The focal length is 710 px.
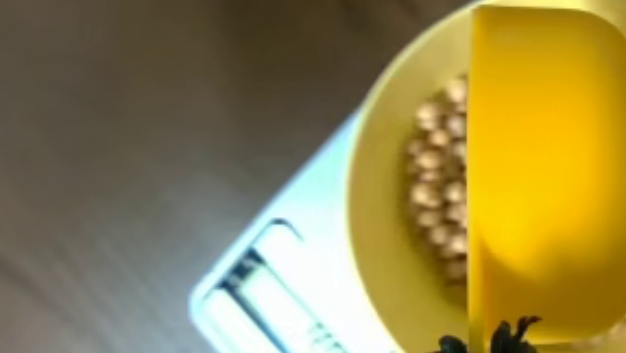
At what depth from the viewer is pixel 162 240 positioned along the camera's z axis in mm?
325

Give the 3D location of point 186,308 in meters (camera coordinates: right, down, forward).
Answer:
(-0.051, 0.056, 0.321)

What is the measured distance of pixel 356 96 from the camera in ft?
0.944

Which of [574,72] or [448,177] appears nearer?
[574,72]

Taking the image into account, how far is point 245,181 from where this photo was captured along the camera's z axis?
30.8 centimetres

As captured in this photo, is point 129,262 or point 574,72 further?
point 129,262

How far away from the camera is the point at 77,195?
1.116 ft

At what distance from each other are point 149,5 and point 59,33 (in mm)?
46

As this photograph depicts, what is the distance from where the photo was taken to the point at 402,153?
0.710 ft

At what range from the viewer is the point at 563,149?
4.18 inches

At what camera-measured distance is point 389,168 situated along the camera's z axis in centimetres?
21.4

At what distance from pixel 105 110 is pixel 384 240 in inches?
6.71

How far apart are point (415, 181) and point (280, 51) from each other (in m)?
0.105

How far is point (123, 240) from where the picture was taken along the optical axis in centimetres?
33.2

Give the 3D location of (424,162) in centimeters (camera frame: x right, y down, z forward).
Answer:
(3.5, -0.4, 21.8)

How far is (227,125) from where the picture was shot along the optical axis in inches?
12.22

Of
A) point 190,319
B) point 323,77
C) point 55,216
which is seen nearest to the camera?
point 323,77

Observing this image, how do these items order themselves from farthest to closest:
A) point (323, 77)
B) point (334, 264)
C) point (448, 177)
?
point (323, 77) → point (334, 264) → point (448, 177)

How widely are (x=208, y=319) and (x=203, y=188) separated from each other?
55 millimetres

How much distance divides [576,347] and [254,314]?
0.426 ft

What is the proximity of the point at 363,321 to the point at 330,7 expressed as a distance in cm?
12.6

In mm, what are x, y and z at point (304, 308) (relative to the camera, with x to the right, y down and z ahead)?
(-2, 51, 280)
